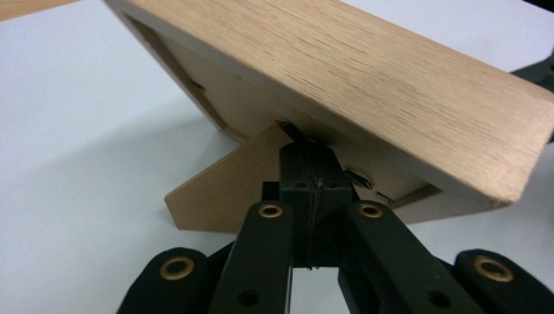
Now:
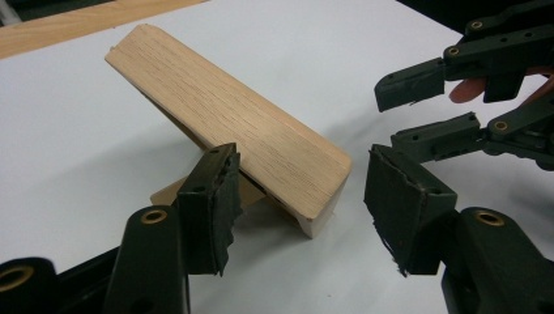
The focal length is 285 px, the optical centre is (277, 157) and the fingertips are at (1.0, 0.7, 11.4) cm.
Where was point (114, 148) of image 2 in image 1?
[112, 132]
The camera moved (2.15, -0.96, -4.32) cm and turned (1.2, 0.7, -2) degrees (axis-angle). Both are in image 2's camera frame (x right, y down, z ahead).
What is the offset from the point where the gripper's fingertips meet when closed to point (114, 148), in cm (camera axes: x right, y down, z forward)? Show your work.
Match in image 1: (112, 132)
Lens distortion: small
With the camera's turn undone = (112, 132) rotated by (-1.2, -0.7, 2) degrees = (109, 132)
Shift in y = 132 - 148 = -16 px
Pixels from centre = 132 - 157 = -25 px
Depth = (focal length · move down - pixels from centre · move ahead) / shift = (285 · (-0.96) - (-25) · (-4.32)) / (-16) = (-273.6 - 108) / (-16) = -381.6 / (-16) = 23.9 cm
Right of the camera = (x - centre x) · depth / focal length = (114 - 277) · 23.9 / 285 = -13.7 cm
Down from the camera = (y - centre y) · depth / focal length = (148 - 157) · 23.9 / 285 = -0.8 cm
Offset = (right, down, depth) - fingertips = (-13.7, -0.8, 23.9) - (1.0, 0.7, 11.4) = (-14.7, -1.5, 12.5) cm
Would closing now pinch that exact spot? no
